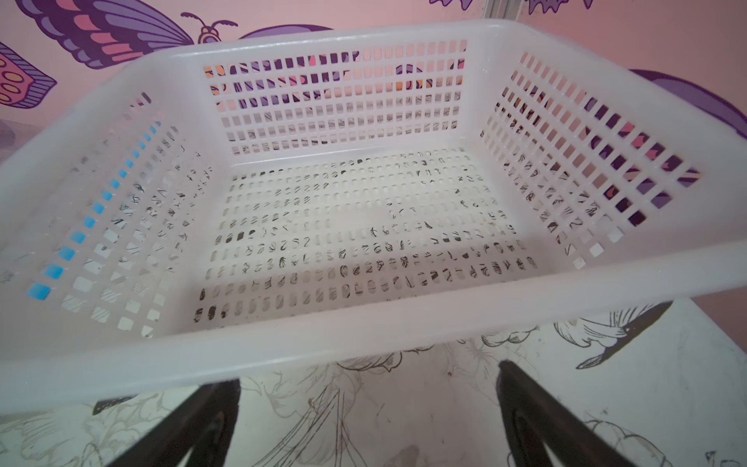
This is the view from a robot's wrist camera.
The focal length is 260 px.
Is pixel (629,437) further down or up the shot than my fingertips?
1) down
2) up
1
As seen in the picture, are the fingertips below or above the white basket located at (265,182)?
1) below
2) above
1
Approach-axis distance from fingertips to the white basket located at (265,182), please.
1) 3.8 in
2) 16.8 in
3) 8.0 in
3
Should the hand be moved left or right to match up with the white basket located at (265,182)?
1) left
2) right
1
